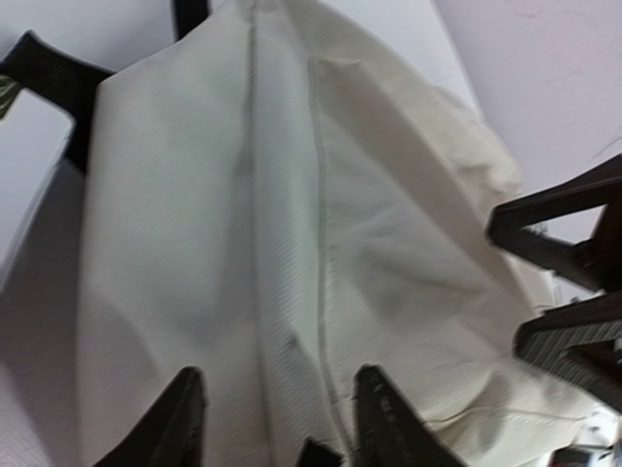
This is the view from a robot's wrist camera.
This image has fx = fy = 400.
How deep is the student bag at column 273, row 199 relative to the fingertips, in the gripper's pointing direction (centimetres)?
4.1
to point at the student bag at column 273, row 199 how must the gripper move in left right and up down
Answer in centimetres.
left by 0.4, up by 3.1
